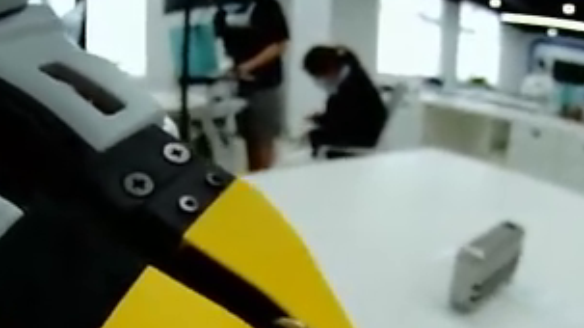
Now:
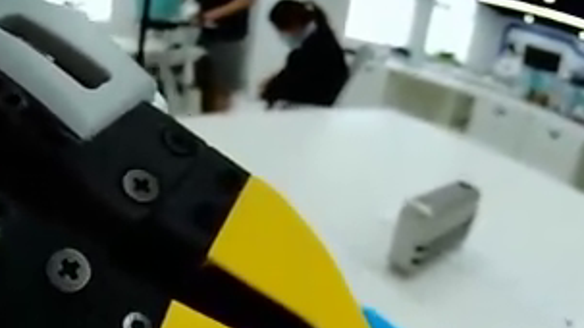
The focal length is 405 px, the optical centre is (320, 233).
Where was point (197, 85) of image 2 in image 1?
[240, 135]
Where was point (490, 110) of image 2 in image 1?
[526, 133]
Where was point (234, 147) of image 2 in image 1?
[294, 203]
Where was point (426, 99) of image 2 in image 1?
[464, 129]
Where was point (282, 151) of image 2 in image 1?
[332, 199]
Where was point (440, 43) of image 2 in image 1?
[470, 68]
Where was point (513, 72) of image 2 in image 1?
[544, 89]
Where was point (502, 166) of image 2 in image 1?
[543, 194]
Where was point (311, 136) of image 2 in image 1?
[359, 182]
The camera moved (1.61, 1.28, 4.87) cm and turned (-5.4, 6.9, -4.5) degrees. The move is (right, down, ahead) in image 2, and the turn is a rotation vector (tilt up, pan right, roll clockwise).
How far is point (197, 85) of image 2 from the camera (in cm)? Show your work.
In image 1: (240, 135)
Lens distortion: too large to triangulate
Depth ≈ 225.7 cm
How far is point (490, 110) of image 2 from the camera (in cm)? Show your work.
In image 1: (526, 133)
Lens distortion: too large to triangulate
Depth ≈ 250.4 cm
